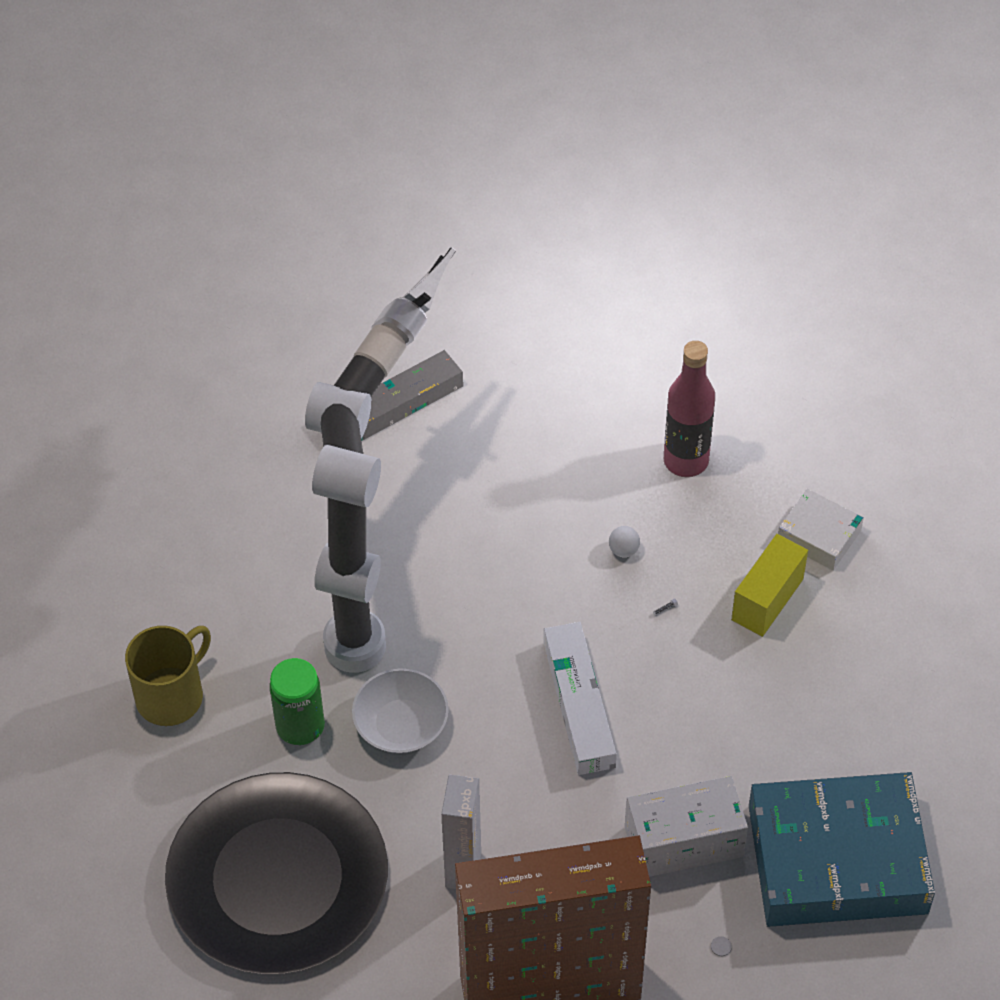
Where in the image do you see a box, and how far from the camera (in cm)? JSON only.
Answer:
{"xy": [821, 528], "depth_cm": 332.7}

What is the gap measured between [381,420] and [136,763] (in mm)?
570

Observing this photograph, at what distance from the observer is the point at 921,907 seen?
119.81 inches

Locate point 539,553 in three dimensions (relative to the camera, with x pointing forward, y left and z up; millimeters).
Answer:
(3348, -50, -68)

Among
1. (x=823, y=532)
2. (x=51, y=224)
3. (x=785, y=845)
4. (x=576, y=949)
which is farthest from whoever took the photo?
(x=51, y=224)

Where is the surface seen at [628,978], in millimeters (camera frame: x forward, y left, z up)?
(2950, -144, -535)

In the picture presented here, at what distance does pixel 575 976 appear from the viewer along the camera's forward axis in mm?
2921

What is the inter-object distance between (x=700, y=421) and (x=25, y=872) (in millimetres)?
995

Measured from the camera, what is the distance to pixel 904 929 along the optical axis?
3.051m

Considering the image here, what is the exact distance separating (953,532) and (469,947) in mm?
929

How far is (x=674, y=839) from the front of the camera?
9.955ft

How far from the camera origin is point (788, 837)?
3.055m

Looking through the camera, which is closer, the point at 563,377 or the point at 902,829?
the point at 902,829

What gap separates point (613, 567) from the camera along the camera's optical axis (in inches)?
131.29

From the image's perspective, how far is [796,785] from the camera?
3.094 meters

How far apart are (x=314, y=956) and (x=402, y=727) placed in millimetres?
320

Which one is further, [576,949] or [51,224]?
[51,224]

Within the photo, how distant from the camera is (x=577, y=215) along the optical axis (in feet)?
12.018
